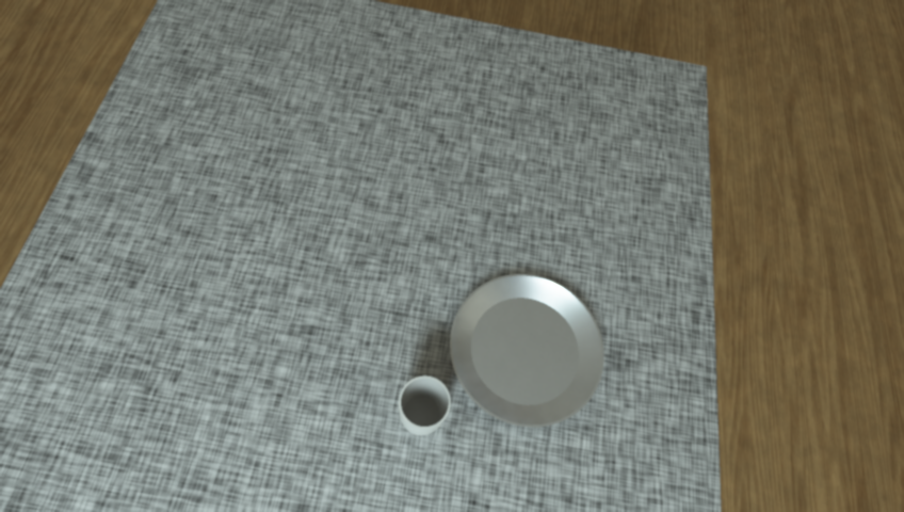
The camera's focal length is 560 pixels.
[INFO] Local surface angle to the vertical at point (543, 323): 90 deg
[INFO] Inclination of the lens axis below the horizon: 65 deg
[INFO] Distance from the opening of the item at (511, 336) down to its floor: 0.014 m
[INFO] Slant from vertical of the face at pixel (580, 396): 59 deg
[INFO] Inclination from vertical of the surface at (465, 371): 60 deg
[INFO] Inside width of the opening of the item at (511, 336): 0.181 m
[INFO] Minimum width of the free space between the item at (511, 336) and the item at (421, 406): 0.030 m
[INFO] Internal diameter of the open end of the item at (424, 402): 0.048 m
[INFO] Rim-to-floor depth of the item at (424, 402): 0.082 m
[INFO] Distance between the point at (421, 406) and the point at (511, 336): 0.137 m
